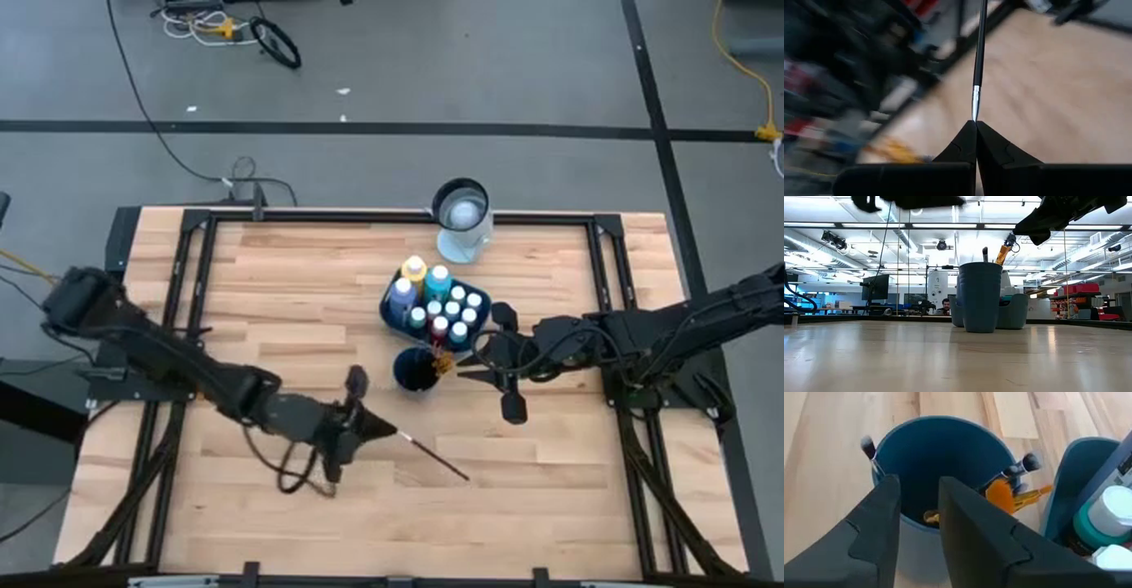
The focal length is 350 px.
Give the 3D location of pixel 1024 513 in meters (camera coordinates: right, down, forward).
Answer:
(0.060, 0.021, 0.345)

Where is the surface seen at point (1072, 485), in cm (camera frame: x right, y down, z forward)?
(9.3, -0.5, 30.9)

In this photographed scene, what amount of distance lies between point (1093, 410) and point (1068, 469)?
183mm

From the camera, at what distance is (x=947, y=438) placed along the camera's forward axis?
0.233 metres

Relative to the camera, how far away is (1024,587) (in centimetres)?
5.9

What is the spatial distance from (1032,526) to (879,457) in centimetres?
18.5

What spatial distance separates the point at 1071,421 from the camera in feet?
1.407

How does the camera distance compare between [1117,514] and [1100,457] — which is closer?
[1117,514]

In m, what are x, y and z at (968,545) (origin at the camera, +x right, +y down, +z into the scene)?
(0.002, 0.012, 0.083)

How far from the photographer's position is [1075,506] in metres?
0.283

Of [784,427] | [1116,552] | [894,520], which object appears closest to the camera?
[894,520]

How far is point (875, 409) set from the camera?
0.387 m

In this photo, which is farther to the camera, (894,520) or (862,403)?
(862,403)

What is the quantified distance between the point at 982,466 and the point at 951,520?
140 millimetres

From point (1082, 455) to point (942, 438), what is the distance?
129mm

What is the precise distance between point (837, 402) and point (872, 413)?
4.6cm

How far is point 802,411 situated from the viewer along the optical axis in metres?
0.365

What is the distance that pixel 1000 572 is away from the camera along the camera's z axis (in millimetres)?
67

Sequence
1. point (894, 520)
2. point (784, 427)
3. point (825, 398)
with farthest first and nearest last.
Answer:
point (825, 398), point (784, 427), point (894, 520)

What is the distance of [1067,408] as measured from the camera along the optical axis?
442 mm

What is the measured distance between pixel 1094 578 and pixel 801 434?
0.361 metres

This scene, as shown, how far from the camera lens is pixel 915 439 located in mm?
227

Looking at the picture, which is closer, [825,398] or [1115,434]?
[825,398]
